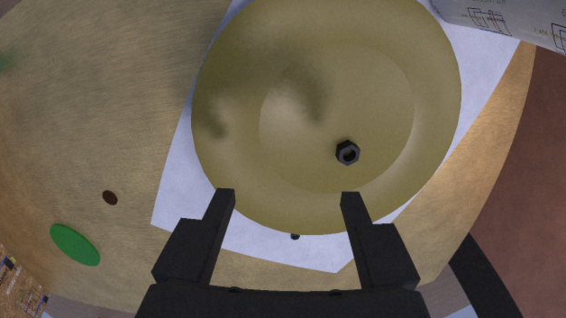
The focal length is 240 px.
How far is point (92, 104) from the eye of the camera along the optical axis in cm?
16.9

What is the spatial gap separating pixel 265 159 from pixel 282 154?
16mm

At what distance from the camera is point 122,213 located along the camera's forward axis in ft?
0.785

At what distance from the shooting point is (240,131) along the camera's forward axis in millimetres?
190

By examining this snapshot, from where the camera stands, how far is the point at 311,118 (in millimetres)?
196

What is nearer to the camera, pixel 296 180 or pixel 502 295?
pixel 296 180

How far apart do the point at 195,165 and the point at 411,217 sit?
279 millimetres

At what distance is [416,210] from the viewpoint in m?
0.286

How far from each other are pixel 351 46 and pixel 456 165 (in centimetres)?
21.1

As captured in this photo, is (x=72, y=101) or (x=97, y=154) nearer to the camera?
(x=72, y=101)

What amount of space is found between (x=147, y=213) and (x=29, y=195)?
219 millimetres

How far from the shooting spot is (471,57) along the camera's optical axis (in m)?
0.176

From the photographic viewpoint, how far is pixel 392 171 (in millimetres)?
233

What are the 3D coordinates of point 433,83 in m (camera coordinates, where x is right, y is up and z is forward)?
(0.135, 0.068, 0.180)

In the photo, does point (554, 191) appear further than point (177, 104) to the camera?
Yes

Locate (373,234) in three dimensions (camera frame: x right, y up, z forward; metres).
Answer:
(0.044, -0.037, 0.107)

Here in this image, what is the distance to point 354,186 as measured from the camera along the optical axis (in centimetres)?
24.1

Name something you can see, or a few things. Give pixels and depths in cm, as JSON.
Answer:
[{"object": "coin", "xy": [109, 197], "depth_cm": 22.3}, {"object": "nut", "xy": [349, 157], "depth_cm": 21.5}, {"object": "plate", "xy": [321, 100], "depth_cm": 18.8}, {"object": "can", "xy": [508, 20], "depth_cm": 8.3}, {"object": "coaster", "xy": [74, 245], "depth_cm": 26.3}]
